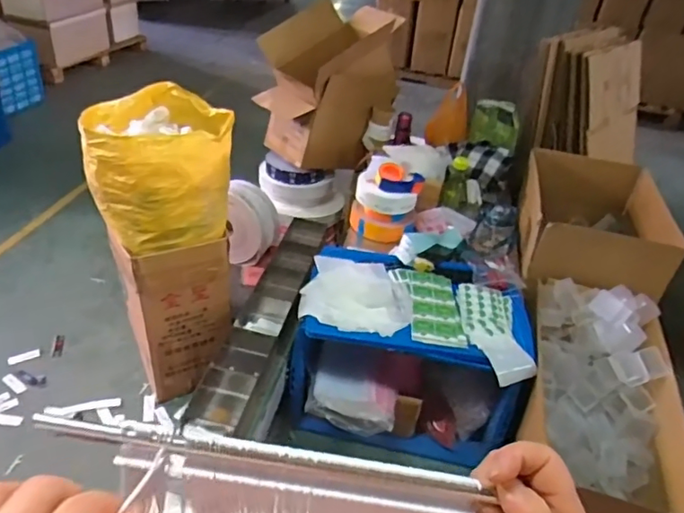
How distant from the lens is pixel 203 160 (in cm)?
132.8

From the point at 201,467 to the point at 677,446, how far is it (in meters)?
1.336

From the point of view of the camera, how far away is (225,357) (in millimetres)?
1499

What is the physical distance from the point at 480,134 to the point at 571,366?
1003 mm

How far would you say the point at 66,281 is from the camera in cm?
211.3

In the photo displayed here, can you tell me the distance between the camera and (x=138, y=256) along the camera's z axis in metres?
1.394

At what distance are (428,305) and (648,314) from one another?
61.2cm

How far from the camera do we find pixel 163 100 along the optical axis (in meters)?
1.572

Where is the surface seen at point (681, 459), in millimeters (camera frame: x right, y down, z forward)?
(772, 462, 1224)

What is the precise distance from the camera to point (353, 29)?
2.272m

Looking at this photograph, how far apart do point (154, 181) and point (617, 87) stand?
82.11 inches

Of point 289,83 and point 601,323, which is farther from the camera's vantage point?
point 289,83

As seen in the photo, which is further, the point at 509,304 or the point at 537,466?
the point at 509,304

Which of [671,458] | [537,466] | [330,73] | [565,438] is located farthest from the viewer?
[330,73]

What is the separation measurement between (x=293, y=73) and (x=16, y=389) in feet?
4.697

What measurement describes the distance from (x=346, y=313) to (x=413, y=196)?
0.527m

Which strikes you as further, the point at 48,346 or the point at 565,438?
the point at 48,346

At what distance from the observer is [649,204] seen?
73.77 inches

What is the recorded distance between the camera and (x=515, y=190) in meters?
2.302

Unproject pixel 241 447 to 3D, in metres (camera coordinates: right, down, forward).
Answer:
(-0.056, 0.105, 0.301)

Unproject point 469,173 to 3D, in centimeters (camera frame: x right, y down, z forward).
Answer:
(48.2, -31.3, 203.1)

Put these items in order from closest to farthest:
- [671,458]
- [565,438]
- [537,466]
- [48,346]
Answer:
1. [537,466]
2. [671,458]
3. [565,438]
4. [48,346]

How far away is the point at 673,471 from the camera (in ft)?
4.110
